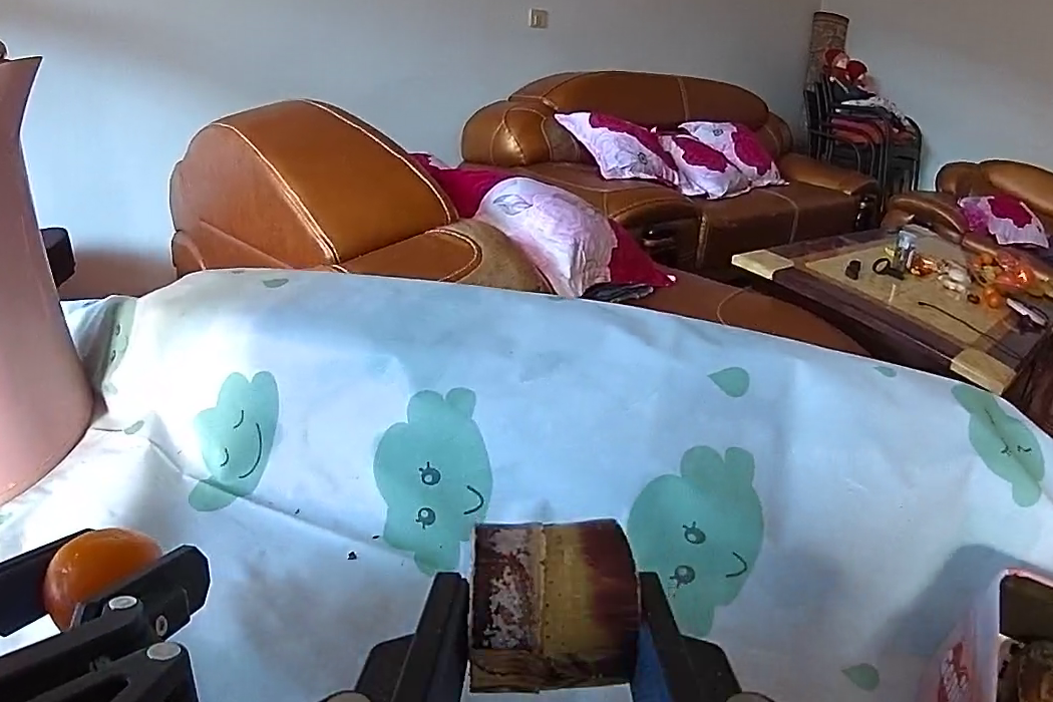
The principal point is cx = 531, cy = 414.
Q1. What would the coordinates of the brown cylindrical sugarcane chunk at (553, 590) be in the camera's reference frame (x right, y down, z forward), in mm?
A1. [2, 27, 104]

